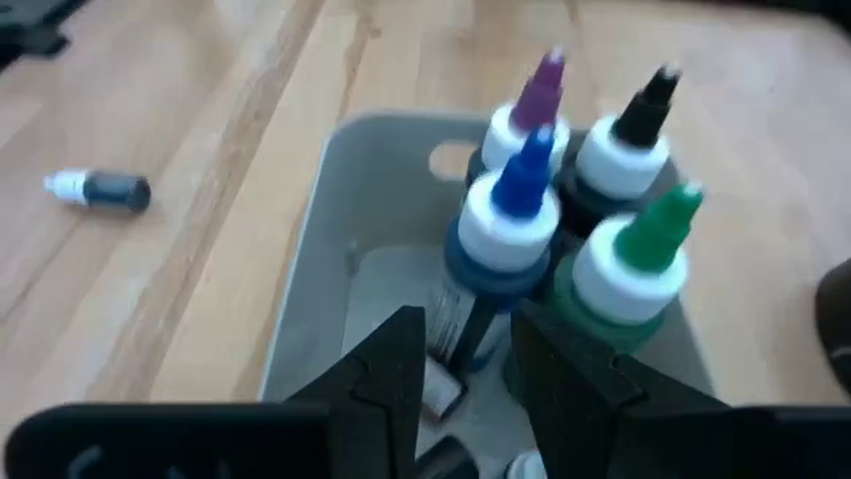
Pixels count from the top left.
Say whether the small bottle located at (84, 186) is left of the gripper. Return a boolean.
true
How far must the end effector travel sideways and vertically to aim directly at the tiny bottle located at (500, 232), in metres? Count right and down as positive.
(0.009, -0.017)
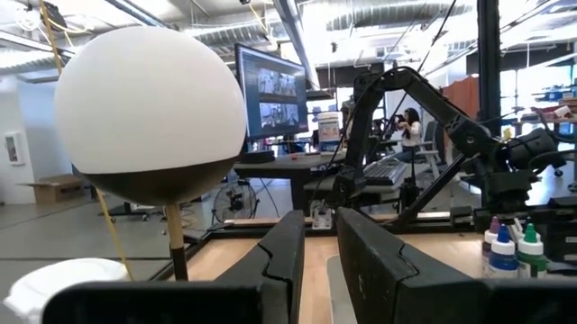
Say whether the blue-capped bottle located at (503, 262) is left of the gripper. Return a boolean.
false
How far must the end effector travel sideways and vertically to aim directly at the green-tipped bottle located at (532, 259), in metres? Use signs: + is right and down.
(0.321, 0.203)
